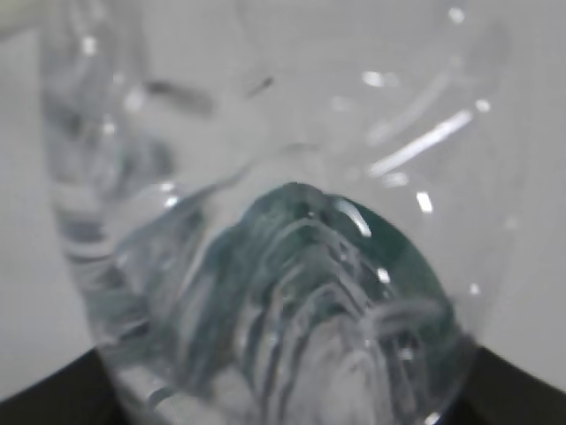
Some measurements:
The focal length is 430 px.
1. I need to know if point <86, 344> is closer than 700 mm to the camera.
Yes
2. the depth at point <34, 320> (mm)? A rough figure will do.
~243 mm
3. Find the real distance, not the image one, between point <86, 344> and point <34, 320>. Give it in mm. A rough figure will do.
~41 mm
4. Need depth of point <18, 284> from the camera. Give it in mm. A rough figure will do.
~239 mm
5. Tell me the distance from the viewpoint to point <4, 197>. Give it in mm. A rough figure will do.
~243 mm
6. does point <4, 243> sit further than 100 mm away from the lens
Yes
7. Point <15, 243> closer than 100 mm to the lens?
No
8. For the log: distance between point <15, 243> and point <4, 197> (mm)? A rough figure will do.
~26 mm
